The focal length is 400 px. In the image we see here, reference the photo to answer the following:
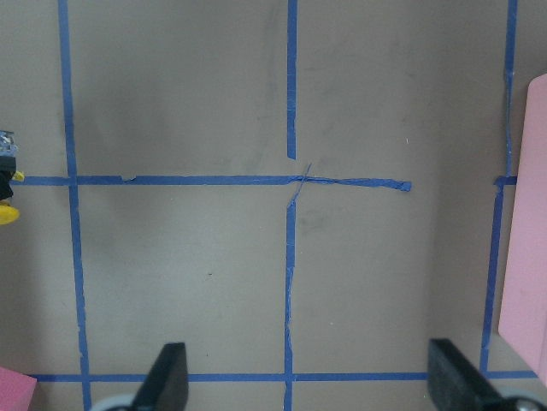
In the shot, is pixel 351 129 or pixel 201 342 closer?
pixel 351 129

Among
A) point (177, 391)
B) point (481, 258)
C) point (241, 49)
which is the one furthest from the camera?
point (481, 258)

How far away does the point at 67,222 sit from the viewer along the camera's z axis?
1.456ft

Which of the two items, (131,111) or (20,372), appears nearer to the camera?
(131,111)

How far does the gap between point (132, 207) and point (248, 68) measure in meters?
0.197

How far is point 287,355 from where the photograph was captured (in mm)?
471

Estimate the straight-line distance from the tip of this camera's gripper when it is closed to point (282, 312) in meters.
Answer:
0.309

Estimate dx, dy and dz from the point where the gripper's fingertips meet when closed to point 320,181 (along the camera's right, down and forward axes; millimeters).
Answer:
(39, -86, 280)

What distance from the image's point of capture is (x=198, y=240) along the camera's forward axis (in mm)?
449

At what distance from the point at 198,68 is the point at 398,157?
0.774ft

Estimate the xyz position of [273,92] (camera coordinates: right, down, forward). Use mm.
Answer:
(-2, -122, 425)

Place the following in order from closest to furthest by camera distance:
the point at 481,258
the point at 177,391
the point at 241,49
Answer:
the point at 177,391 < the point at 241,49 < the point at 481,258

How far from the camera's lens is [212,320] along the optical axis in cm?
46.3

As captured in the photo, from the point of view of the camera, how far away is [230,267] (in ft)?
1.489

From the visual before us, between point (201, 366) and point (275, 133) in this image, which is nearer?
point (275, 133)

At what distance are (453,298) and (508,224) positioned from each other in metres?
0.104

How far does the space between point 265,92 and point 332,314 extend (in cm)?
26.2

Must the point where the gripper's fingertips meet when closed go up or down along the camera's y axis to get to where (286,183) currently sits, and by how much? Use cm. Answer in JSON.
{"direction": "up", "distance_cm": 8.4}

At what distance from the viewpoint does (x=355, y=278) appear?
0.457 m

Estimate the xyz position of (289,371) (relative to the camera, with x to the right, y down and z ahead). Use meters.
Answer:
(0.017, 0.196, 0.473)

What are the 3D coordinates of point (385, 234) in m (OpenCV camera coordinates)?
(0.126, 0.031, 0.450)

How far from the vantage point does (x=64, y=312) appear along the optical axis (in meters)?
0.459

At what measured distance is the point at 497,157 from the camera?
1.438ft

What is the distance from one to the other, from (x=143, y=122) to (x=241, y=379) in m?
0.318

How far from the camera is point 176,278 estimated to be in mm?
455

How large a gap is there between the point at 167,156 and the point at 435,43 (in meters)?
0.310

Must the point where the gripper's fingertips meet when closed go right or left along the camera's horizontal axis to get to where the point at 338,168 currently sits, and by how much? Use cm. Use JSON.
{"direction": "right", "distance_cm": 5.8}
